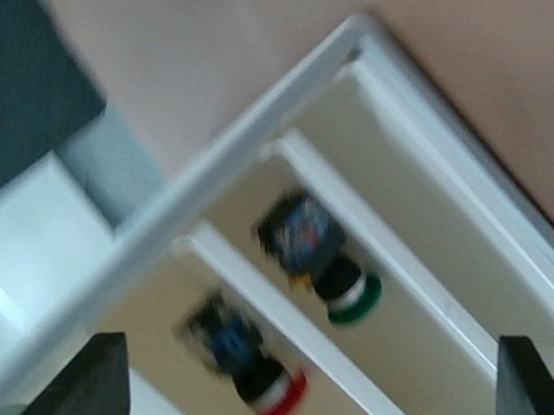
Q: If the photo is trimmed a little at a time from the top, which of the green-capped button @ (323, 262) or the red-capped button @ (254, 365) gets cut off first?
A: the green-capped button
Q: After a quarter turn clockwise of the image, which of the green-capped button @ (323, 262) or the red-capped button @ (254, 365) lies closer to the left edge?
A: the red-capped button
